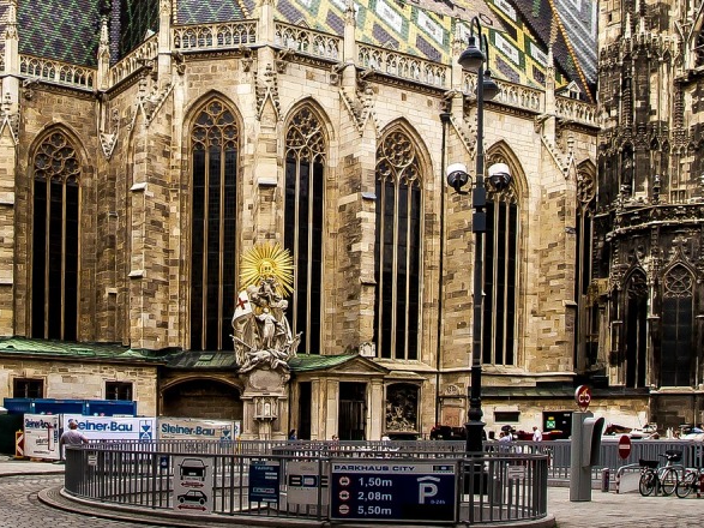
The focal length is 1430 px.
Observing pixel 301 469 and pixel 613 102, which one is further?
pixel 613 102

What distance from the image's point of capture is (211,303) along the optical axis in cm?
4337

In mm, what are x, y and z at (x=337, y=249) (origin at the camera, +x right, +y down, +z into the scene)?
(-447, -468, 44786)

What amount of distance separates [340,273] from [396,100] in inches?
241

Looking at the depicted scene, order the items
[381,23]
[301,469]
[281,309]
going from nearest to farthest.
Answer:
1. [301,469]
2. [281,309]
3. [381,23]

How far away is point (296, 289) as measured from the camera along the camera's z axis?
44.2m

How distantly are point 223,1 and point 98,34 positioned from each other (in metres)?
5.54

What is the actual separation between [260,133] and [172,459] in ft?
88.1

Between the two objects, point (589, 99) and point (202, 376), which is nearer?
point (202, 376)

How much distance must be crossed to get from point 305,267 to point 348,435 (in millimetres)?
5741

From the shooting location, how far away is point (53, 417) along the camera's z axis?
105ft

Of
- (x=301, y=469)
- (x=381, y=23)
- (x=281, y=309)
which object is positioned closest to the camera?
(x=301, y=469)

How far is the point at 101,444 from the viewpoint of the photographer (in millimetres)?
18454

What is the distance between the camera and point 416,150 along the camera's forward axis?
47.0 m

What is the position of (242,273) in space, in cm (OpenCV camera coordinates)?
(-321, 27, 4231)

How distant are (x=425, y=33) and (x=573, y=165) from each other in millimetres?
6898

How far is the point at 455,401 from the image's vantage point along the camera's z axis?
45.5m

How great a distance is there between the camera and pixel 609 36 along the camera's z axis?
51.0 metres

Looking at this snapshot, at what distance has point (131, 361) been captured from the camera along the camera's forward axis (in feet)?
132

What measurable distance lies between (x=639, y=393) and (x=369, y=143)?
11.7m

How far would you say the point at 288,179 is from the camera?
44.5 m

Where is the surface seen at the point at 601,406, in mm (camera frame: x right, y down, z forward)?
(8076, 4602, 46144)
